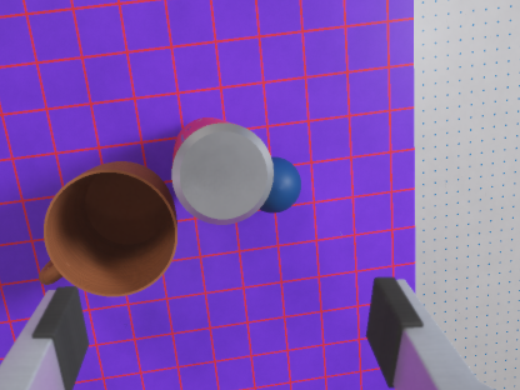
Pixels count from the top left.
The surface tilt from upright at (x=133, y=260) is 5 degrees.
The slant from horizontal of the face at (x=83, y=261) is 88 degrees.
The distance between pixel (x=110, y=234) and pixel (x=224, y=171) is 167 millimetres.
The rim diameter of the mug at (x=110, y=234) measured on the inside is 77 millimetres.
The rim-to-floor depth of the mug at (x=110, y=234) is 90 millimetres.
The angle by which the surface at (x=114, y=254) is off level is 83 degrees.
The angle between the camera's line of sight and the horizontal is 76 degrees.
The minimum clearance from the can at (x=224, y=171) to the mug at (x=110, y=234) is 10 millimetres.
